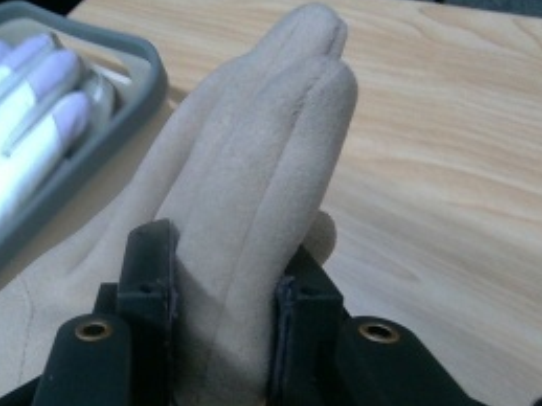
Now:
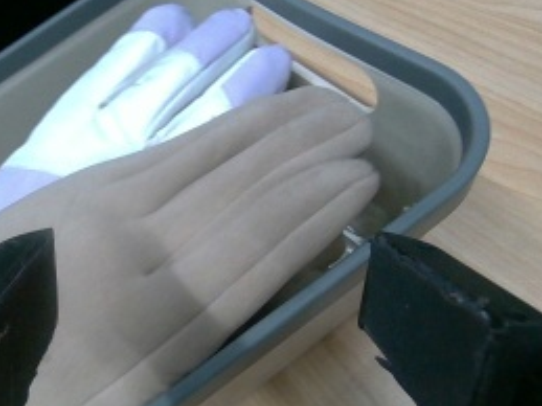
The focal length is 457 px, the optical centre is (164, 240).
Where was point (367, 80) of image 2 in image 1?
[116, 60]
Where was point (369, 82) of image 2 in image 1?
[118, 61]
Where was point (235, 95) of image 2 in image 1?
[38, 87]
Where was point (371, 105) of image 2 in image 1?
[131, 76]
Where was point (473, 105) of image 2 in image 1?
[154, 54]
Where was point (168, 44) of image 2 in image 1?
out of view
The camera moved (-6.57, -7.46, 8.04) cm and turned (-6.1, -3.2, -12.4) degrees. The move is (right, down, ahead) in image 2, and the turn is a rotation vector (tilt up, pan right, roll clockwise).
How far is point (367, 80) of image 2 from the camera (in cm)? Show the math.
In image 1: (116, 60)
Lens distortion: small
Without the rotation = (116, 60) rotated by (6.1, 3.2, 12.4) degrees = (187, -2)
Shift in x = 187 - 367 = -180 px
Pixels from centre = 187 - 164 = 23 px
Depth = (focal length * move right - pixels from centre * move ahead) / shift = (457 * (-6.57) - 23 * 8.04) / (-180) = (-3002.49 - 184.92) / (-180) = -3187.41 / (-180) = 17.7 cm
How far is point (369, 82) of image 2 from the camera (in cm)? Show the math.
In image 1: (118, 61)
Lens distortion: small
Without the rotation = (118, 61) rotated by (6.1, 3.2, 12.4) degrees = (189, 0)
Shift in x = 189 - 369 = -180 px
Pixels from centre = 189 - 164 = 25 px
Depth = (focal length * move right - pixels from centre * move ahead) / shift = (457 * (-6.57) - 25 * 8.04) / (-180) = (-3002.49 - 201) / (-180) = -3203.49 / (-180) = 17.8 cm
